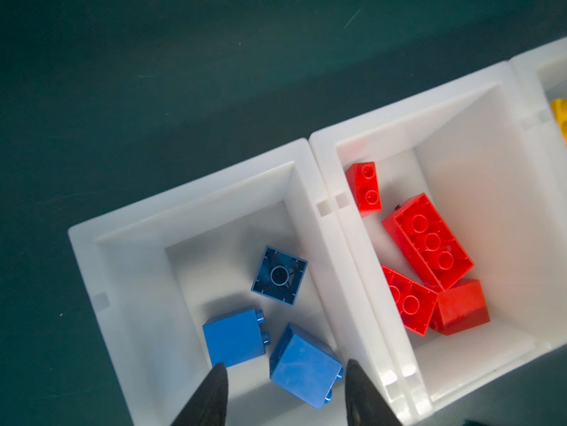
### Please report the distance between the lens and the bins near <320, 173>. Use cm. A rough figure will do. Digits only.
12

### Find the difference in distance from the camera, the spot at <427, 69> versus the spot at <209, 308>. Use cm. A rough figure will do. Digits only.
4

### What's the depth to the bin near <125, 280> in cm? A rough figure will do. Digits only.
12

### From where this photo was taken, how far away is the spot at <282, 27> in cm? A rough figure will do. Digits only.
22

